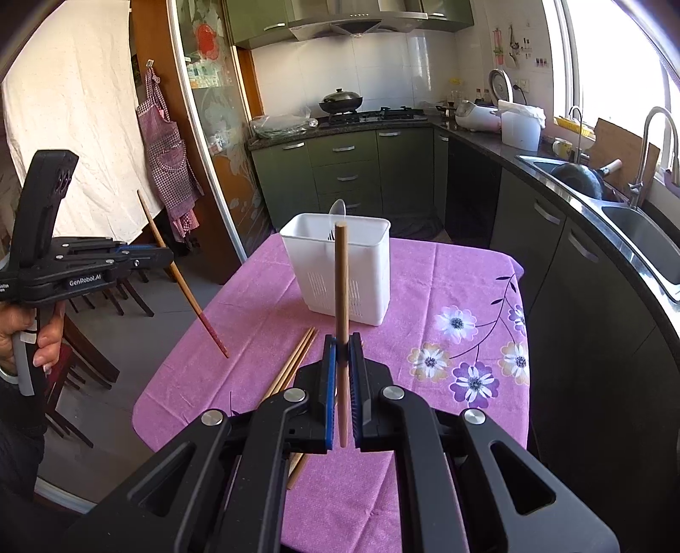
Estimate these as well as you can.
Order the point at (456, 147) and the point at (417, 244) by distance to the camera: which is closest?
The point at (417, 244)
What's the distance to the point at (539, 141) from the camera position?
~83.5 cm
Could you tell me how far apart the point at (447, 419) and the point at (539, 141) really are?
~139.9 cm
